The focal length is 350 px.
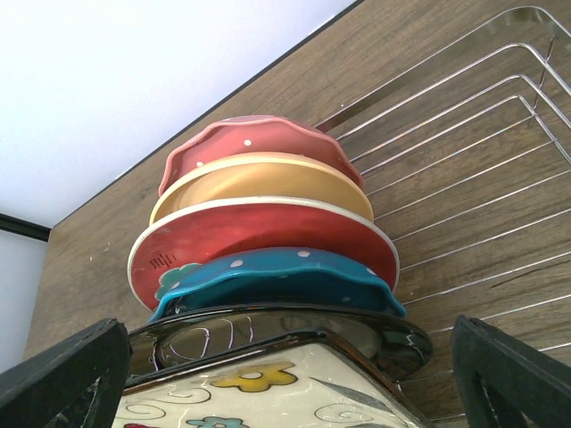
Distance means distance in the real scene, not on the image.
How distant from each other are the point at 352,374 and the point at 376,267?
0.405 ft

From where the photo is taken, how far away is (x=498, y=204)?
32.0cm

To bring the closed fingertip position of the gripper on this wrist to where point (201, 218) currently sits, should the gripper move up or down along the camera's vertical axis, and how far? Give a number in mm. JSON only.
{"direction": "up", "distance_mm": 32}

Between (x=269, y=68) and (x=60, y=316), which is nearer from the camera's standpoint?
(x=269, y=68)

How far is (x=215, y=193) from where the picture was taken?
0.851 feet

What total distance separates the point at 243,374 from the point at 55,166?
77.2 cm

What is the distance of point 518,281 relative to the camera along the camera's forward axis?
0.953ft

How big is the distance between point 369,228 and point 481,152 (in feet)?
0.636

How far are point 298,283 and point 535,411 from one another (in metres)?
0.155

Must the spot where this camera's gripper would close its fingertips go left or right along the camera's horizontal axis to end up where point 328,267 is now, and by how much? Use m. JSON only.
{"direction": "right", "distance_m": 0.026}

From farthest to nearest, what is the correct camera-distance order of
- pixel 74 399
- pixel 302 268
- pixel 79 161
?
1. pixel 79 161
2. pixel 302 268
3. pixel 74 399

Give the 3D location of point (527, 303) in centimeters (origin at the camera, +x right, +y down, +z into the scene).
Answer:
(20.0, 7.3, 28.2)

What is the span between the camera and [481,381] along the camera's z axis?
0.266 feet

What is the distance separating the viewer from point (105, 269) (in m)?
0.669

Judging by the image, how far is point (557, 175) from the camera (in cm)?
29.1

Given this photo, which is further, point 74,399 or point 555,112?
point 555,112

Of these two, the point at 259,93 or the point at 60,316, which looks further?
the point at 60,316

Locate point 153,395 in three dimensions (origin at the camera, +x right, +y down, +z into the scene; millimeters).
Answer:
(-68, 95, 180)

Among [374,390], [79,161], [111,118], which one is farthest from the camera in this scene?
[79,161]

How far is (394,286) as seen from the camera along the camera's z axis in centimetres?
28.3

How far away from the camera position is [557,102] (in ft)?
1.054

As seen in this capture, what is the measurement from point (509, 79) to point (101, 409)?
1.406 feet

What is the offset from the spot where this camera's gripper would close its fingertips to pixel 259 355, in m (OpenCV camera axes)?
(-0.012, 0.024, 0.049)

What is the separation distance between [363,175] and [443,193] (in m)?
0.096

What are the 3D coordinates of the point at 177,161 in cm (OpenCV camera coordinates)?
(-9.3, -4.6, 30.4)

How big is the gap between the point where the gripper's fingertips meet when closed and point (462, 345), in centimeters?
4.5

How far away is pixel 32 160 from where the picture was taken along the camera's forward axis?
2.370 ft
